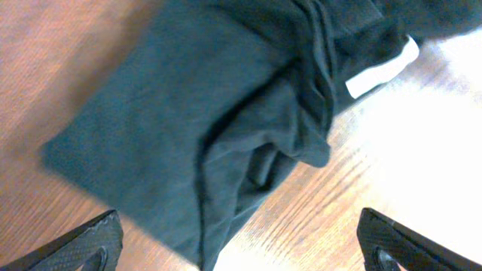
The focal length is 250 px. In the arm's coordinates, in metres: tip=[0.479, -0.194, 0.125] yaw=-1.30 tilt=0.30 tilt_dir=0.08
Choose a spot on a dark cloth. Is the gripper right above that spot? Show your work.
Dark cloth: at (188, 138)
Spot straight below the gripper: (233, 154)
Error right in the picture ≈ -0.034 m
Error up in the picture ≈ 0.017 m
Picture right, in the arm's axes = (cos(yaw), sin(yaw)) = (cos(-1.30), sin(-1.30)) = (0.267, -0.964)
Picture up, in the arm's axes = (-sin(yaw), cos(yaw)) = (0.964, 0.267)
Move = error right * picture right + error up * picture up = -0.034 * (0.267, -0.964) + 0.017 * (0.964, 0.267) = (0.007, 0.037) m
New position = tip + move = (0.479, -0.194) + (0.007, 0.037) = (0.486, -0.157) m
Distance to move = sqrt(0.007^2 + 0.037^2) = 0.038 m
Lined up (within 0.02 m)? 0.038 >= 0.02, so no
